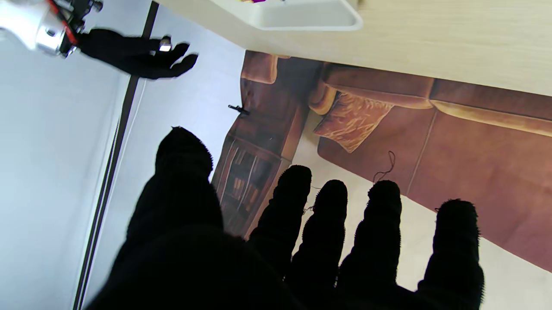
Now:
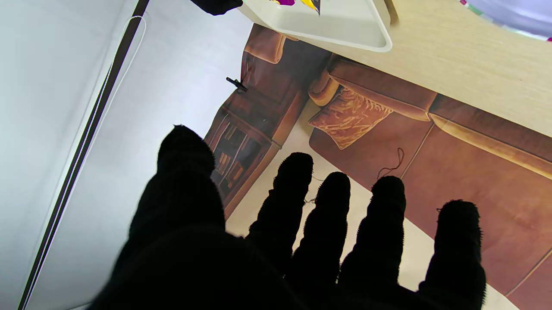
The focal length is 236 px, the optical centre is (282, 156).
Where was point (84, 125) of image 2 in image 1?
[103, 173]
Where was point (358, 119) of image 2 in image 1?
[361, 119]
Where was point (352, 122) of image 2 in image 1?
[355, 124]
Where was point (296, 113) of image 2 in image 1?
[300, 126]
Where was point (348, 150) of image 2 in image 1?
[357, 152]
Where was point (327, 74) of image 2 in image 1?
[323, 83]
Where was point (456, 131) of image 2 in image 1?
[460, 112]
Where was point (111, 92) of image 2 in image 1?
[123, 138]
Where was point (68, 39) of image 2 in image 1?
[80, 97]
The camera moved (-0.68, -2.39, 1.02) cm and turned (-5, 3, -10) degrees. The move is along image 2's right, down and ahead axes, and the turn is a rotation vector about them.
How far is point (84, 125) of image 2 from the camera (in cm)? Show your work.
Same point in image 1: (103, 173)
Lens distortion: small
Corrected for the turn = (103, 173) rotated by (5, -3, 10) degrees = (84, 119)
Parallax in y = 119 - 125 = -6 px, too small to triangulate
Depth by eye ~ 89.3 cm
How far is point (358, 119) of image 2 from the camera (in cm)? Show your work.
Same point in image 1: (361, 119)
Lens distortion: small
Corrected for the turn = (361, 119) rotated by (5, -3, 10) degrees = (356, 112)
Parallax in y = 112 - 119 = -7 px, too small to triangulate
Depth by eye ~ 83.8 cm
